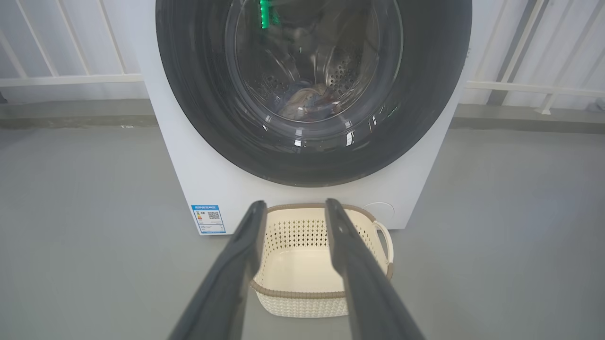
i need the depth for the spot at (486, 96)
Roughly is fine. 138 cm.
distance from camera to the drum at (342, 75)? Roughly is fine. 44 cm.
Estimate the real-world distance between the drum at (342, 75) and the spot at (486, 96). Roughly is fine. 143 cm.
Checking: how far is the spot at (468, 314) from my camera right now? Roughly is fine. 48 cm.
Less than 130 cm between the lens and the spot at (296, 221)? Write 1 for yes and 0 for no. 1
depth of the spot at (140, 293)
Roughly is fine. 50 cm.
